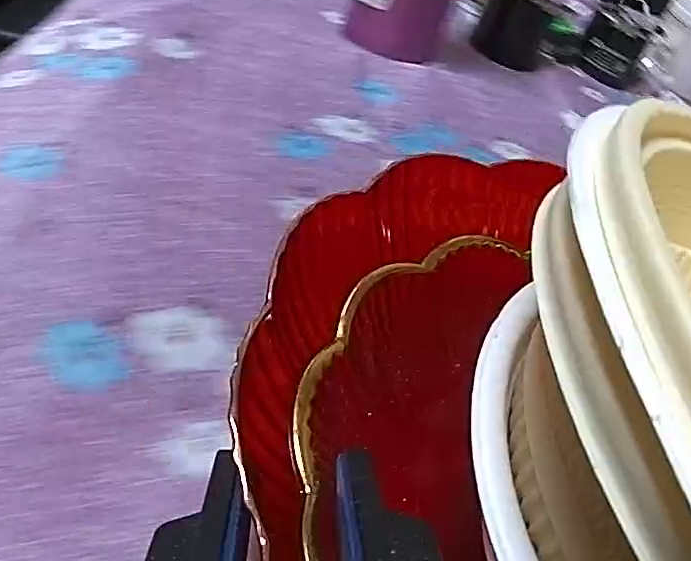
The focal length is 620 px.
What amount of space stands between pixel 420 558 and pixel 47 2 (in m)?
1.254

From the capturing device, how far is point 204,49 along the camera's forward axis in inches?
11.53

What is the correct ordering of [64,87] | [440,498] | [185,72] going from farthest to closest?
[185,72], [64,87], [440,498]

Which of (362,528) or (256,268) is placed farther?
(256,268)

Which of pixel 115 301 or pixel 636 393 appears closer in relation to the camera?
pixel 636 393

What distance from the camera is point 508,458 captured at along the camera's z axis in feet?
0.342

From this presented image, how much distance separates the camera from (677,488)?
2.57 inches

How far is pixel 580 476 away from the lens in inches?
3.26

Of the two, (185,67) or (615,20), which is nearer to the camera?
(185,67)

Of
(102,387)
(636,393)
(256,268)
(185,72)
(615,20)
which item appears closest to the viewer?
(636,393)

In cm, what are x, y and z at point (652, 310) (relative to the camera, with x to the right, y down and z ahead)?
(4.0, 0.4, 7.3)

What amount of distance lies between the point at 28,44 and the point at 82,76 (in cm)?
4.7

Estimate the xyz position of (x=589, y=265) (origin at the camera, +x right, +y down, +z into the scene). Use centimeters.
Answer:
(3.4, -0.2, 8.1)

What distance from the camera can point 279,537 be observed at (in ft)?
0.339

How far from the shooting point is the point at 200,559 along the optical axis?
0.265 ft

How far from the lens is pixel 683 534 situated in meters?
0.064

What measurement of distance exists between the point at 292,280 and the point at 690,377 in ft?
0.298

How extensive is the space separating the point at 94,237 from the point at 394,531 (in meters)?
0.143

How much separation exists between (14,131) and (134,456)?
141 mm

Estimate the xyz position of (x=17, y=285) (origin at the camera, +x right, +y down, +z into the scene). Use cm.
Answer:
(-9.6, 0.1, 16.3)

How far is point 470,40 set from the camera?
43.3cm

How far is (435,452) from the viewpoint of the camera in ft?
0.446

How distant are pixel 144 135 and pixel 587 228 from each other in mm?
191
